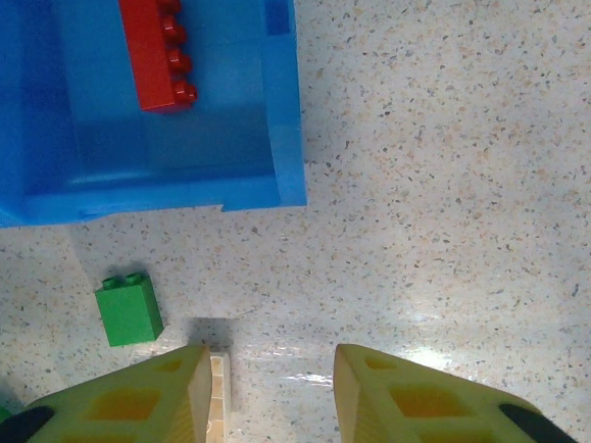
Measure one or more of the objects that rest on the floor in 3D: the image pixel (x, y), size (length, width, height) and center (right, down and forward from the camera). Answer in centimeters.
1. green toy block: [129, 310]; [4.2, 3.4, 1.5]; [-10.4, 5.5, 24.8] cm

